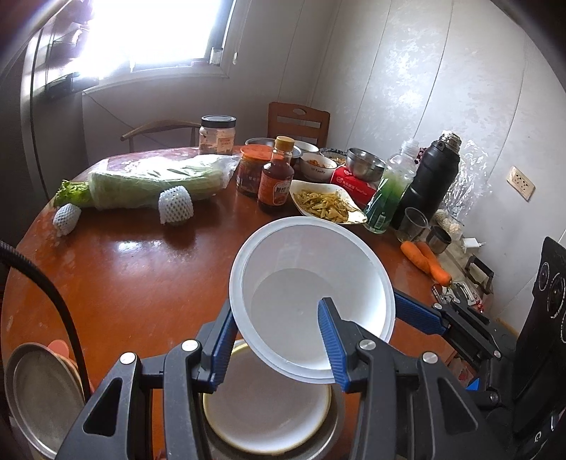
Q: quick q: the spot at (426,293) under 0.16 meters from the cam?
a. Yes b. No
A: b
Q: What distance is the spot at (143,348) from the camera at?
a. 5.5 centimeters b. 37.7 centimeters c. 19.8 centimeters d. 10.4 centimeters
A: c
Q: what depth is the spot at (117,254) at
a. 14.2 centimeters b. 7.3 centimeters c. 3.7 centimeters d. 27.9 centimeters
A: d
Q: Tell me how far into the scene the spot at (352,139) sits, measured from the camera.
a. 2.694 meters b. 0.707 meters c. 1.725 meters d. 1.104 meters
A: d
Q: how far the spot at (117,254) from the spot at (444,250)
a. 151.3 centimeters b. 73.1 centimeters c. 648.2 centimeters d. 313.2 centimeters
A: b
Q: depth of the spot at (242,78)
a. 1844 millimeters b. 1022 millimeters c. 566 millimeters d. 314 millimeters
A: b
